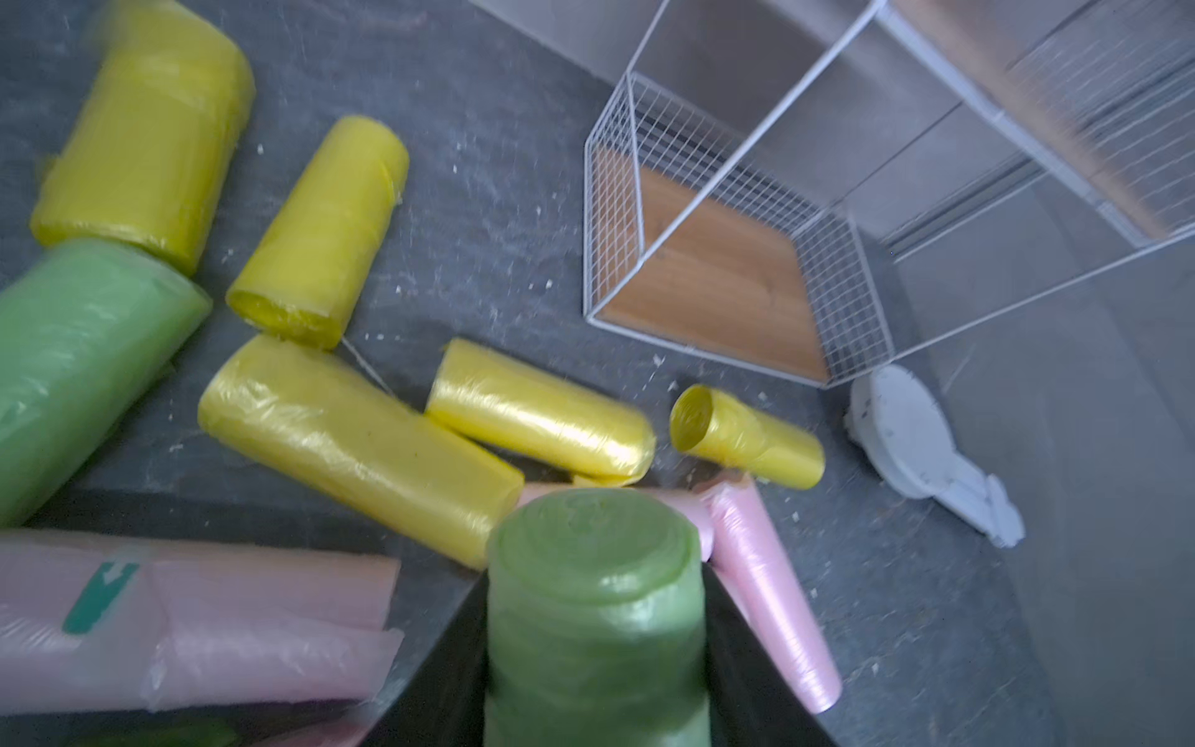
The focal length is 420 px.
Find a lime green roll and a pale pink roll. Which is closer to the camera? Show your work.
Lime green roll: at (595, 626), depth: about 6.4 cm
Pale pink roll: at (749, 561), depth: about 28.3 cm
Depths: 6.4 < 28.3
Closer to the camera: lime green roll
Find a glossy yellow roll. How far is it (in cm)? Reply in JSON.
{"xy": [288, 406], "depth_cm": 18.2}
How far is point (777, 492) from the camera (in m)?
0.373
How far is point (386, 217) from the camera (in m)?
0.260
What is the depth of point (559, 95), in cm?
43.7
